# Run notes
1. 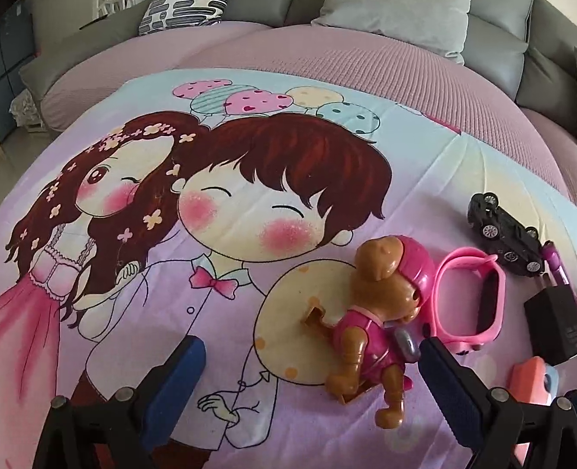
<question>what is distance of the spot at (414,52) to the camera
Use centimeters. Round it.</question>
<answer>About 43 cm</answer>
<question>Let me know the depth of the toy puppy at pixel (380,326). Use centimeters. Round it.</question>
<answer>About 10 cm</answer>
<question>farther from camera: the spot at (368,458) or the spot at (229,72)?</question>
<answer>The spot at (229,72)</answer>
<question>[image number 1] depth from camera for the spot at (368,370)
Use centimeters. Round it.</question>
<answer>About 9 cm</answer>
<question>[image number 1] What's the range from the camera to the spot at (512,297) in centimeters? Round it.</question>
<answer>About 12 cm</answer>
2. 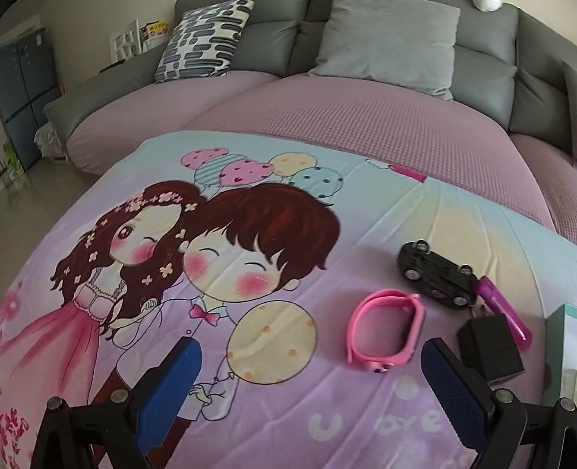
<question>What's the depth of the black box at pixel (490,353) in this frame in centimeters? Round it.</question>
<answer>About 13 cm</answer>
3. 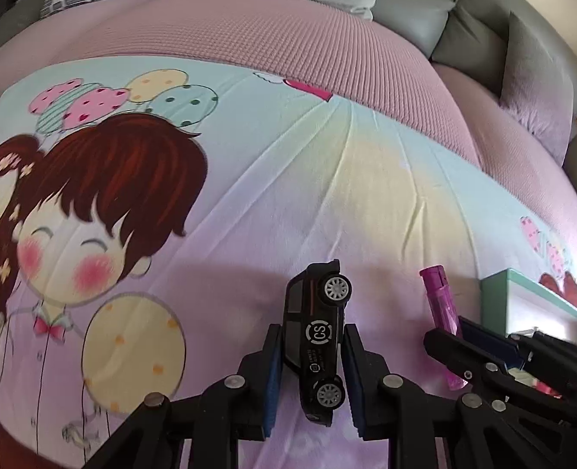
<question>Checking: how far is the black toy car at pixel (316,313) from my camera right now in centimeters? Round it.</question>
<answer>About 10 cm</answer>
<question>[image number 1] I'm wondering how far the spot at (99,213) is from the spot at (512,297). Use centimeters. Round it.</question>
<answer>About 29 cm</answer>
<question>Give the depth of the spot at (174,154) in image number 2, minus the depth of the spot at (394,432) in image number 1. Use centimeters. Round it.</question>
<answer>27 cm</answer>
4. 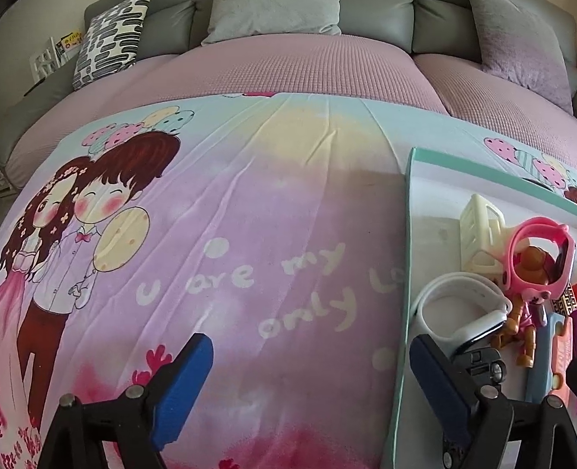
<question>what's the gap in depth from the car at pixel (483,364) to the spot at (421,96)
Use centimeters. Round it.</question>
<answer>About 27 cm</answer>
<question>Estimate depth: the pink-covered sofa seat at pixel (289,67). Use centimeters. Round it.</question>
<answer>About 41 cm</answer>
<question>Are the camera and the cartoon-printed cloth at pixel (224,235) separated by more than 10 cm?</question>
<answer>Yes</answer>
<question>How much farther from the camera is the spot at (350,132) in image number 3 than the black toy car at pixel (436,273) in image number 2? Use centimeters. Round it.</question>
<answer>4 cm</answer>
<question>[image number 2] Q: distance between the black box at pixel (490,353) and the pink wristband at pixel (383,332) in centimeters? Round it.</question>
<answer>About 8 cm</answer>
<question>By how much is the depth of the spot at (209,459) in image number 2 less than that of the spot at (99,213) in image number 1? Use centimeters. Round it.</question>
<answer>4 cm</answer>
